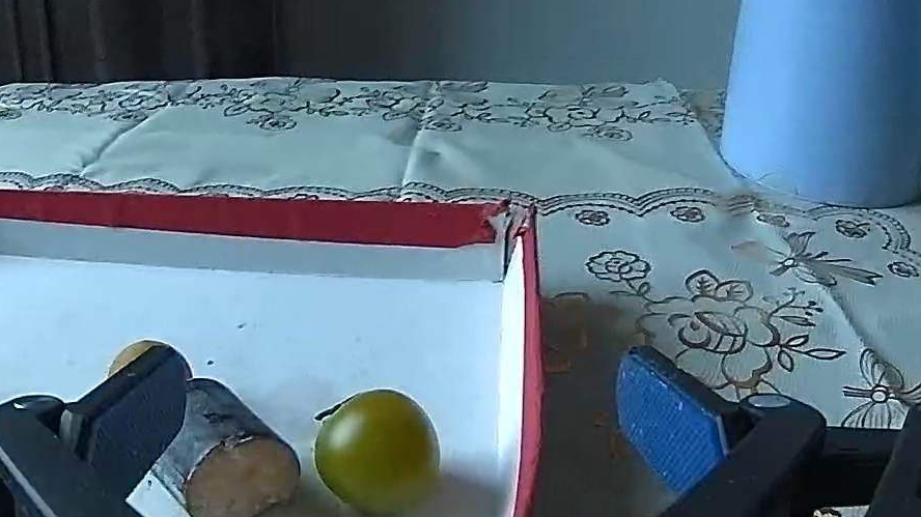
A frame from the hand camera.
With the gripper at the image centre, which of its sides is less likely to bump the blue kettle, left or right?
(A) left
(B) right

A

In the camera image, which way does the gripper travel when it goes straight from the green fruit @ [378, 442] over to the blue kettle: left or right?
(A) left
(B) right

B

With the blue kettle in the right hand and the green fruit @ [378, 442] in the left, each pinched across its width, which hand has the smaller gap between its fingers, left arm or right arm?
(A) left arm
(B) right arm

A

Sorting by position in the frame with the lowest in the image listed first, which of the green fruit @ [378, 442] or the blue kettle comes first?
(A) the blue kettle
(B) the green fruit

B

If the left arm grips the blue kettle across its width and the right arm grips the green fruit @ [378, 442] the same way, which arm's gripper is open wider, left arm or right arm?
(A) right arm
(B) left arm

B

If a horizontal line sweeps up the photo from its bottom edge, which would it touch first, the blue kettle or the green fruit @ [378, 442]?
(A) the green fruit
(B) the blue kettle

A

